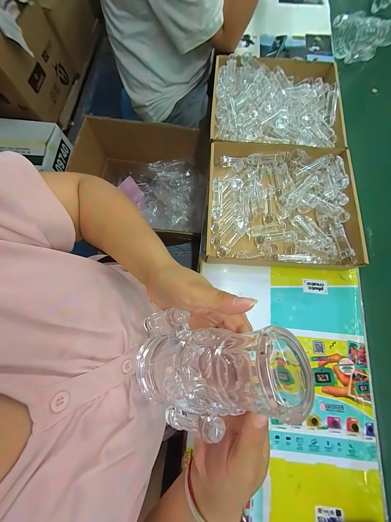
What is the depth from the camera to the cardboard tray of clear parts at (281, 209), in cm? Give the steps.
Edge pixels: (208, 205), (359, 206)
Actual size across the view ≈ 32.7 cm
Size in the image = √((359 - 208)² + (206 - 205)²) = 151 px
Focal length ≈ 190 px
Depth = focal length × actual size / size in the image = 190 × 32.7 / 151 = 41.1 cm
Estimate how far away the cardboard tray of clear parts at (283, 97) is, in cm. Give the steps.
Edge pixels: (215, 100), (340, 100)
Actual size across the view ≈ 31.0 cm
Size in the image = 340 - 215 = 125 px
Depth = focal length × actual size / size in the image = 190 × 31.0 / 125 = 47.1 cm
